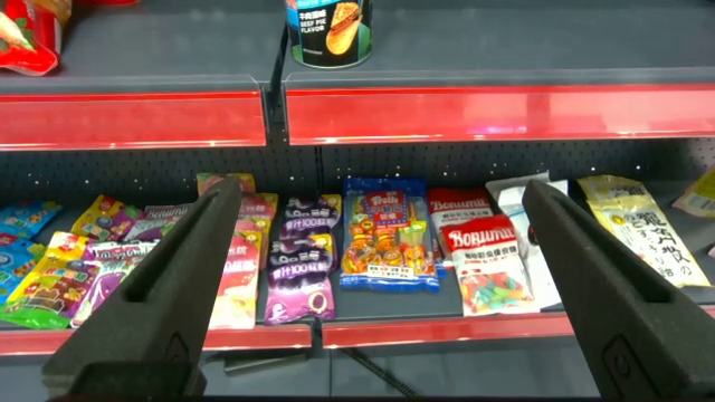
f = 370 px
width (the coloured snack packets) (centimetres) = 15
